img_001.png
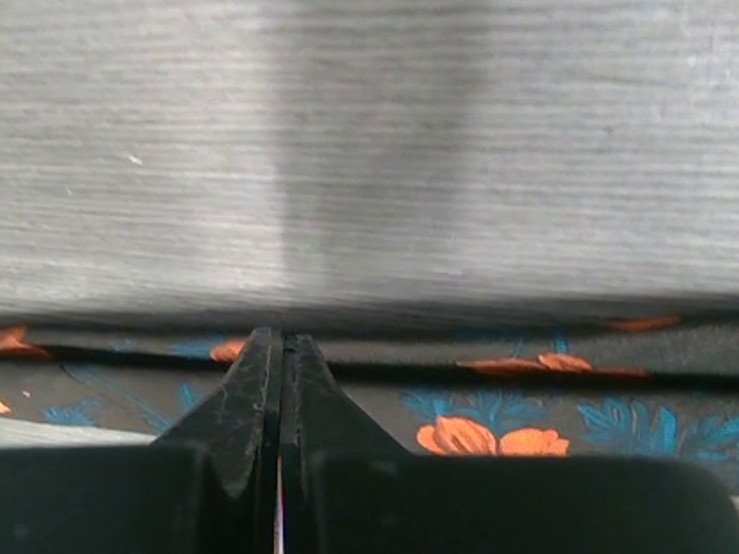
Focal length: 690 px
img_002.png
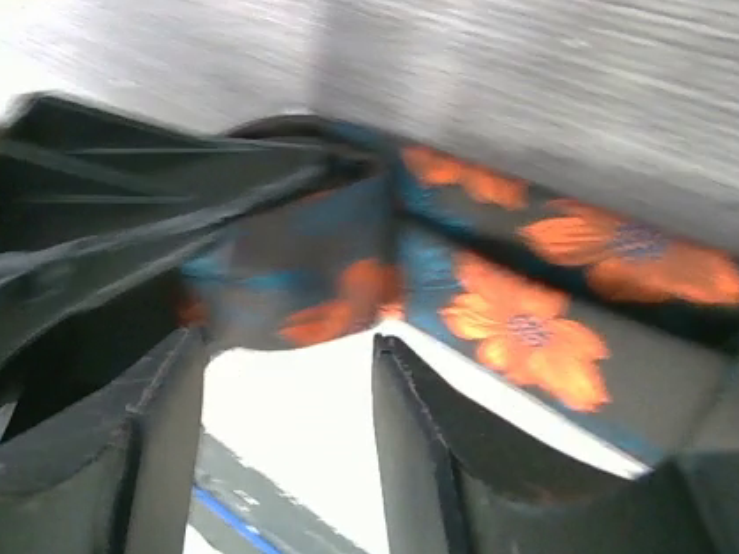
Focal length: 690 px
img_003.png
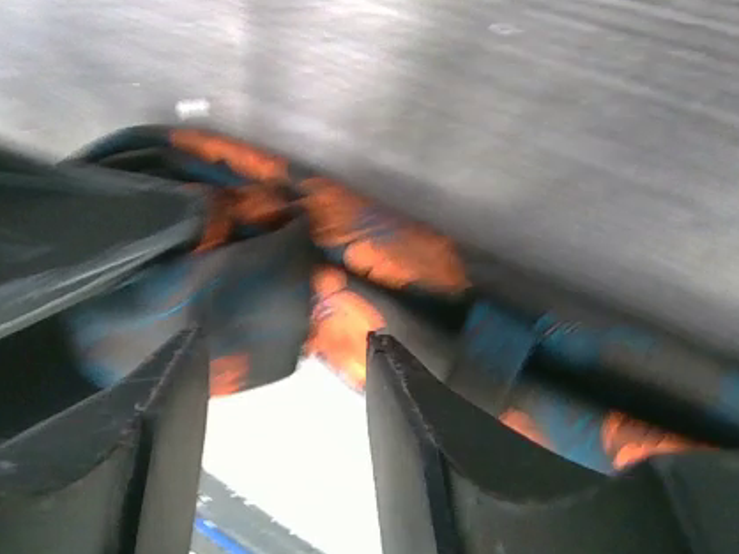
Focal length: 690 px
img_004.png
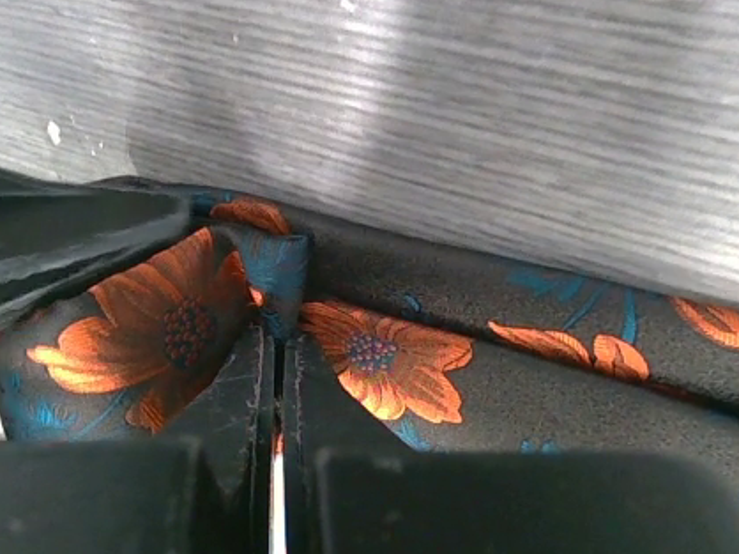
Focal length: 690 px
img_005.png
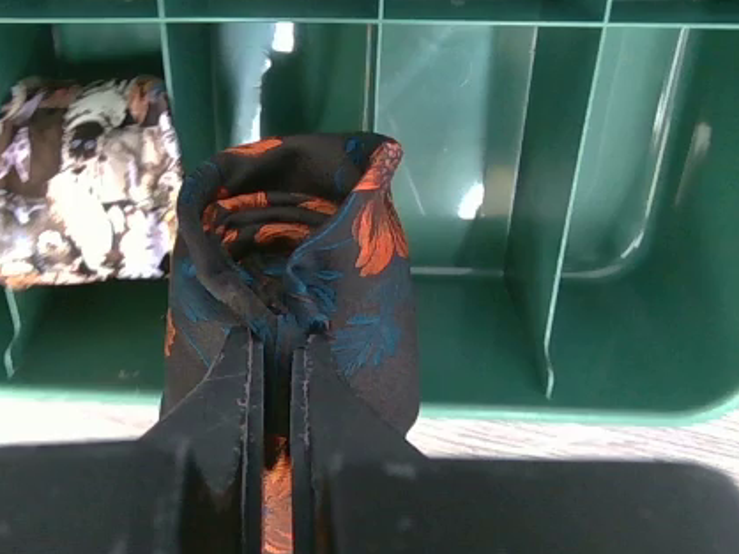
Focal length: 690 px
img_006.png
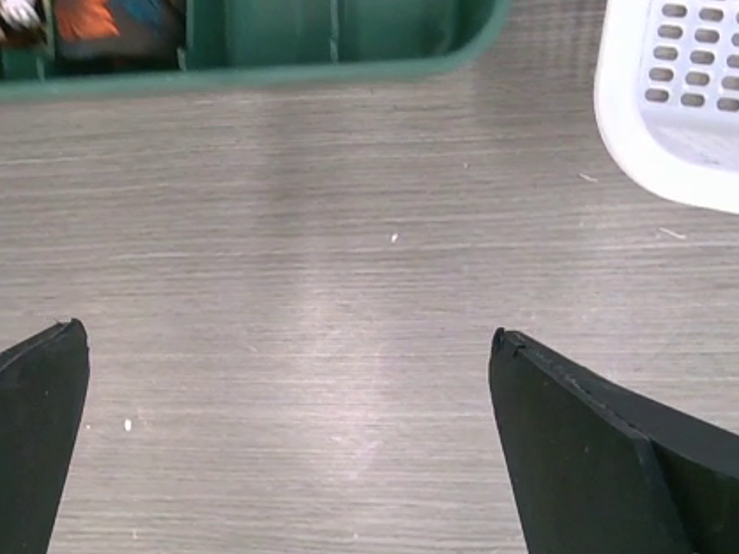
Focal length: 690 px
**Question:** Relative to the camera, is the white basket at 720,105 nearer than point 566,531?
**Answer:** No

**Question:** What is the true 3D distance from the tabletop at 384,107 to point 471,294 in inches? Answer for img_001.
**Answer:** Around 1.9 inches.

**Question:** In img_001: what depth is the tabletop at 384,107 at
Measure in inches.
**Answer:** Maybe 5.1 inches.

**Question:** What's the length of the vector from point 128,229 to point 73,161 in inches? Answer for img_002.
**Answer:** Looks like 1.1 inches.

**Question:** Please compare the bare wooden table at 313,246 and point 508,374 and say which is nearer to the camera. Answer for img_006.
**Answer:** Point 508,374, it seems.

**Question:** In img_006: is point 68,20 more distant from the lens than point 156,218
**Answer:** No

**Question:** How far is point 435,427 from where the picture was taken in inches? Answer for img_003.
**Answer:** About 3.6 inches.

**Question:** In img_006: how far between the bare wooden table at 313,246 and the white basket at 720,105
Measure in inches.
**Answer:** 7.8 inches

